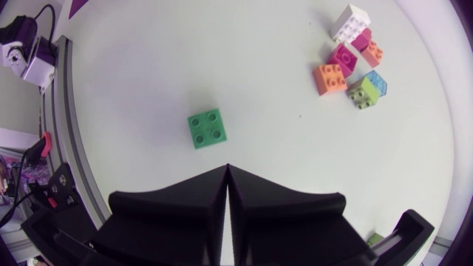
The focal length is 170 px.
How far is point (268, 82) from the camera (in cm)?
17.9
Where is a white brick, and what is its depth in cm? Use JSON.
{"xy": [351, 21], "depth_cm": 13.7}
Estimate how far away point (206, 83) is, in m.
0.181
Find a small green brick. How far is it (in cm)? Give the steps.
Position in the image: (207, 127)
Endpoints: (202, 112), (211, 144)
Apparent span = √((211 - 202)² + (144 - 112)²) = 33 px
Real span ≈ 3.1 cm
Distance from the camera = focal length × real span / apparent span = 170 × 3.1 / 33 = 16.0 cm
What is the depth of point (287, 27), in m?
0.189
